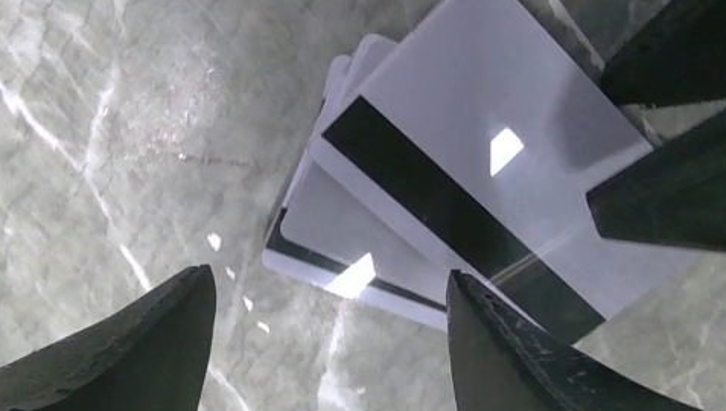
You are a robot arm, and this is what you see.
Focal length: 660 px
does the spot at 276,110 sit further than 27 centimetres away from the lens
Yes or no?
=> No.
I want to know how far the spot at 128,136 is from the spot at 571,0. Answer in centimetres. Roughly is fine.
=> 11 centimetres.
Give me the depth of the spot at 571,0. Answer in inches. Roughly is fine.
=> 6 inches.
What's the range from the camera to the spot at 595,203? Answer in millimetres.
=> 128 millimetres.
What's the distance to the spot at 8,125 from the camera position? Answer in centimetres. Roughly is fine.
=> 16 centimetres.
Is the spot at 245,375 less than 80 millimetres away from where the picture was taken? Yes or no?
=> No.
